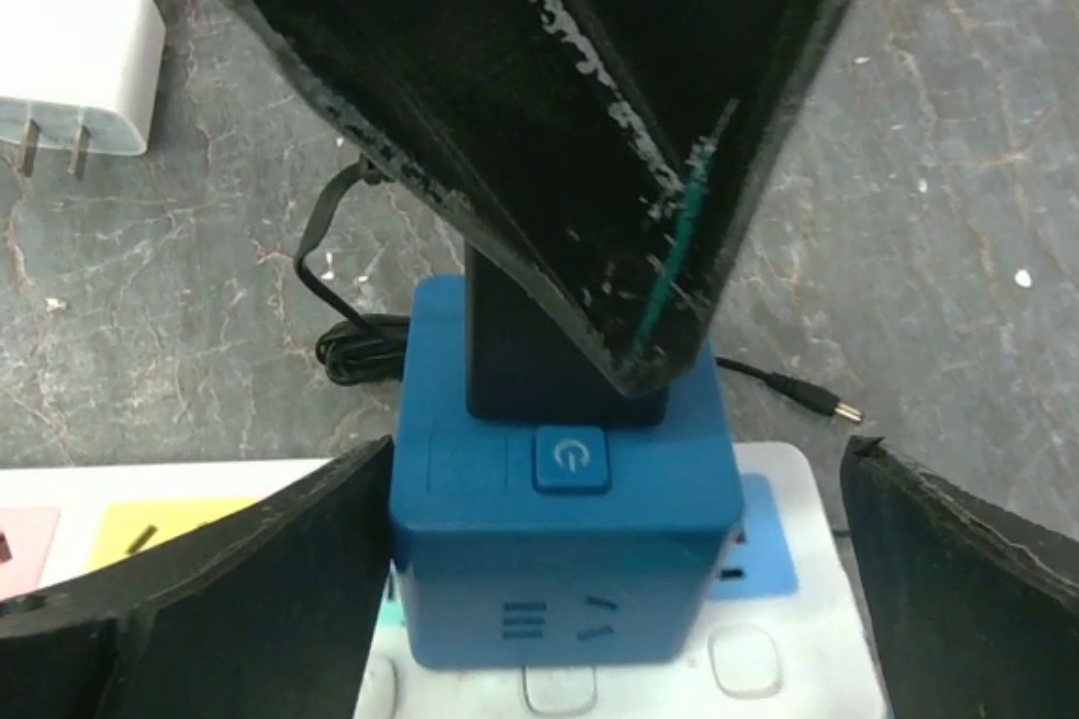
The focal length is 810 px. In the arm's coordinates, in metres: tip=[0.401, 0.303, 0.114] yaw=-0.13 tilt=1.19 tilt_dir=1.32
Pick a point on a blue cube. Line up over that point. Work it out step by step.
Blue cube: at (560, 520)
Spot straight below the gripper: (620, 455)
Error right in the picture ~ -0.014 m
Error up in the picture ~ -0.014 m
Picture right, in the arm's axes = (cos(yaw), sin(yaw)) = (cos(-0.13), sin(-0.13)) = (0.992, -0.130)
Picture up, in the arm's axes = (-sin(yaw), cos(yaw)) = (0.130, 0.992)
Move = error right * picture right + error up * picture up = -0.014 * (0.992, -0.130) + (-0.014) * (0.130, 0.992) = (-0.016, -0.012) m
New position = tip + move = (0.401, 0.303) + (-0.016, -0.012) = (0.385, 0.291) m
Distance to move = sqrt((-0.016)**2 + (-0.012)**2) = 0.02000 m
Lined up before the move (within 0.02 m)? 0.02000 >= 0.02, so no
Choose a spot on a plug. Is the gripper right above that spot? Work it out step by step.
Plug: at (551, 365)
Spot straight below the gripper: (620, 455)
Error right in the picture ~ -0.017 m
Error up in the picture ~ 0.010 m
Picture right, in the arm's axes = (cos(yaw), sin(yaw)) = (cos(-0.13), sin(-0.13)) = (0.992, -0.130)
Picture up, in the arm's axes = (-sin(yaw), cos(yaw)) = (0.130, 0.992)
Move = error right * picture right + error up * picture up = -0.017 * (0.992, -0.130) + 0.010 * (0.130, 0.992) = (-0.016, 0.012) m
New position = tip + move = (0.401, 0.303) + (-0.016, 0.012) = (0.385, 0.315) m
Distance to move = sqrt((-0.016)**2 + 0.012**2) = 0.02000 m
Lined up (within 0.02 m)? 0.02000 >= 0.02, so no
